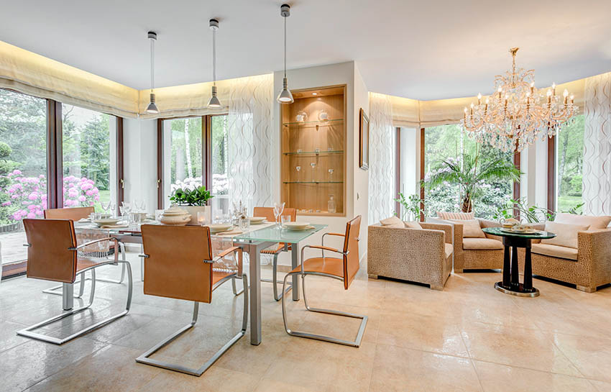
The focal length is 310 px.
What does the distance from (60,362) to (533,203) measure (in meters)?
6.12

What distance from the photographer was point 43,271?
231 centimetres

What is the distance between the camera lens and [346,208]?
12.9 feet

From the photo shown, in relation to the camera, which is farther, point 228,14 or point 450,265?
point 450,265

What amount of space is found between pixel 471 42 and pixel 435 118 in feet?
7.12

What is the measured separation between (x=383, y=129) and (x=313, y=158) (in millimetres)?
1631

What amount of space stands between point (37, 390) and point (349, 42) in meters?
3.71

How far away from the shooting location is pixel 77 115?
4.50m

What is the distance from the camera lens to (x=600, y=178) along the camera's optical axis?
13.7 ft

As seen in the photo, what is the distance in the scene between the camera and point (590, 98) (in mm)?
4277

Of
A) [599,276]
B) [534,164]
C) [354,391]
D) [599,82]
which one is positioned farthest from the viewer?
[534,164]

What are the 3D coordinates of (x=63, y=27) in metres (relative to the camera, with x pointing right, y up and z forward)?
(-2.35, 1.64, 2.99)

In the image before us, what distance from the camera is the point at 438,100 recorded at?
17.7 ft

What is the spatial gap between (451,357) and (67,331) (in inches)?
109

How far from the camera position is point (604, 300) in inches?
117

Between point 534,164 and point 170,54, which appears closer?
point 170,54

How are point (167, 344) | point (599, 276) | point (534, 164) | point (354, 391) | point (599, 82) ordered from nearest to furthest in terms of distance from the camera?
point (354, 391), point (167, 344), point (599, 276), point (599, 82), point (534, 164)

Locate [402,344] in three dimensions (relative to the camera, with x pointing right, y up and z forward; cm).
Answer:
(67, -103, 213)

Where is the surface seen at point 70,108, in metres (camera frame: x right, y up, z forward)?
(-3.36, 1.26, 4.41)

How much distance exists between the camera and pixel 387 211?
5348 mm

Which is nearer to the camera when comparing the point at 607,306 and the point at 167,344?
the point at 167,344

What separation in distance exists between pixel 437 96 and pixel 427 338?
4241mm

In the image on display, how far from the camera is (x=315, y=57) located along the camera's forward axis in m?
3.73
